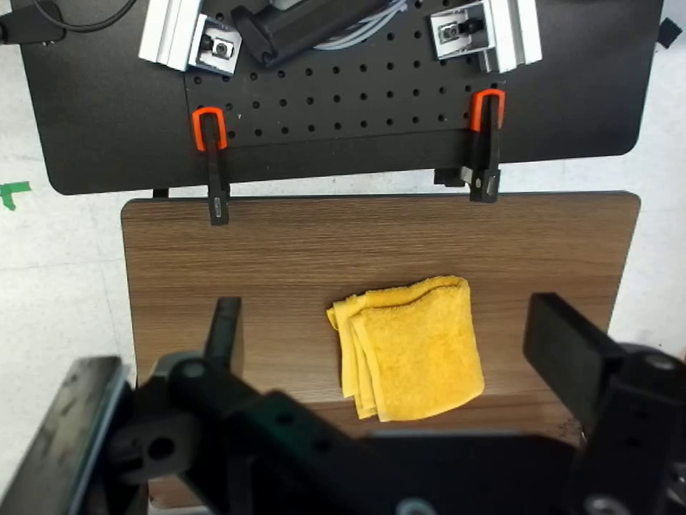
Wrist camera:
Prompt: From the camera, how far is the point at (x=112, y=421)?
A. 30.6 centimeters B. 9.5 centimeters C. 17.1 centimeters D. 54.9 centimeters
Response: B

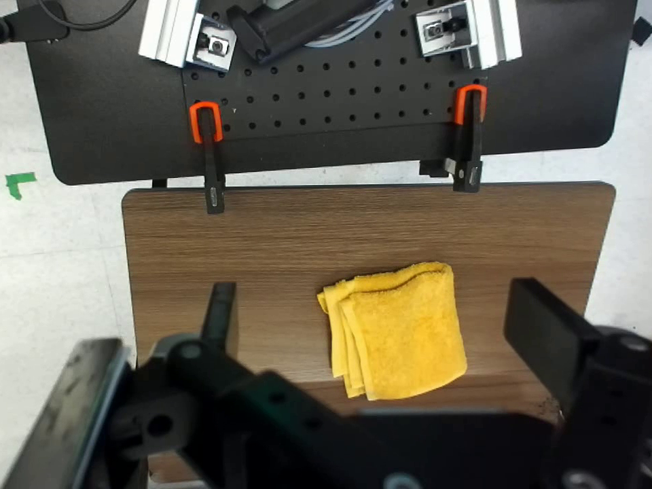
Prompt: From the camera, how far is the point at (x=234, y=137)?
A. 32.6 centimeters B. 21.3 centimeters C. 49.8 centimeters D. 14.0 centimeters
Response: C

